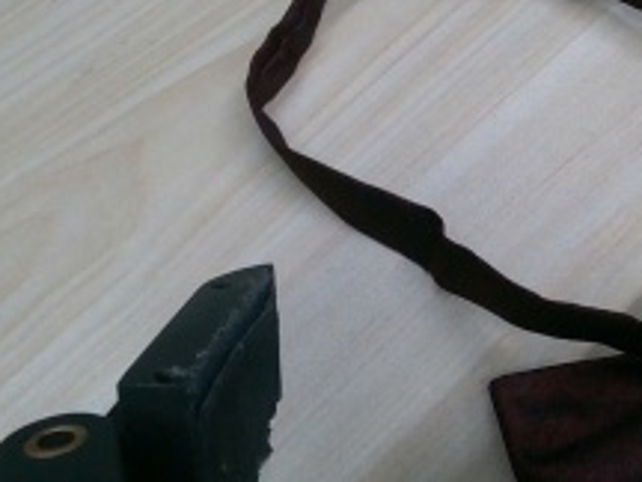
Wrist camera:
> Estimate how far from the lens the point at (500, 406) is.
Around 13.1 centimetres.
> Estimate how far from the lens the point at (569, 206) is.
Around 15.3 centimetres.
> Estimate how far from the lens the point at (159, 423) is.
Around 7.2 centimetres.
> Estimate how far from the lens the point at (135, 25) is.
Around 20.6 centimetres.
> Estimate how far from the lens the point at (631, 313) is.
Around 13.8 centimetres.
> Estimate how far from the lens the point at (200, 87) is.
Around 19.0 centimetres.
